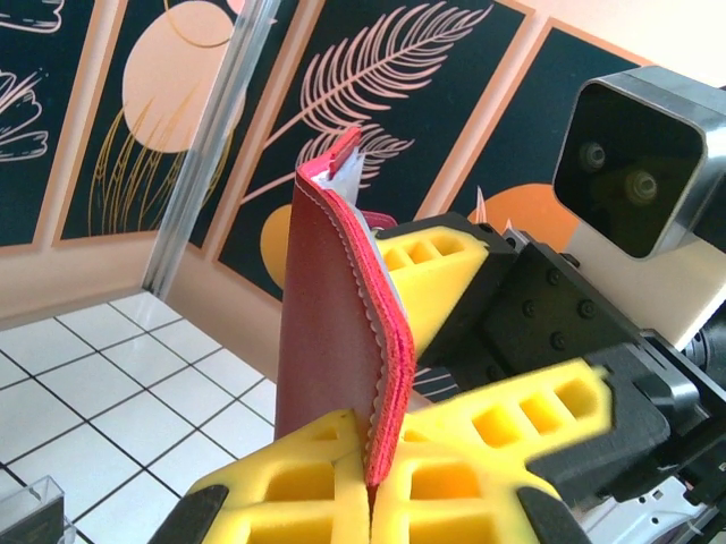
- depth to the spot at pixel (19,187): 58.6 cm
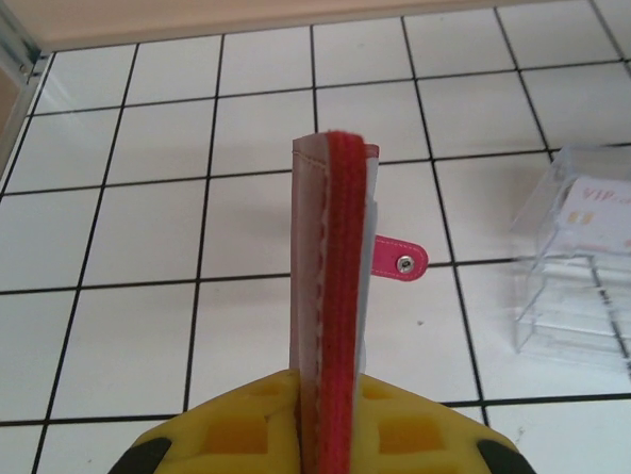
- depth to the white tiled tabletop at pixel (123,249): 35.1 cm
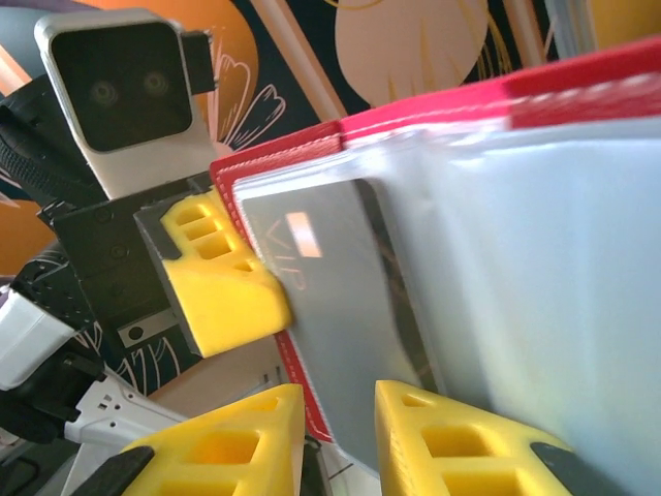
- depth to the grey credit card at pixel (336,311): 9.9 cm
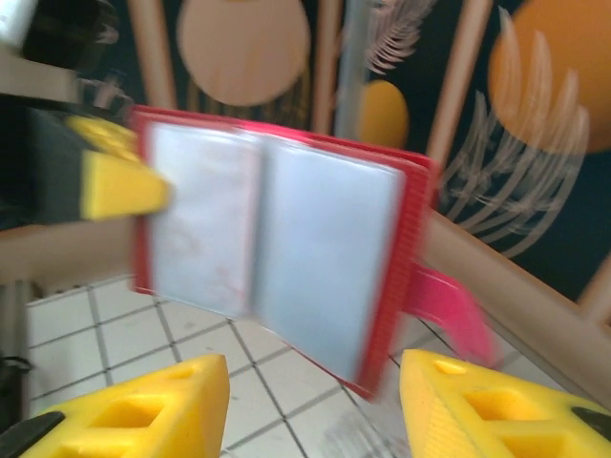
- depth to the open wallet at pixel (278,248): 17.7 cm
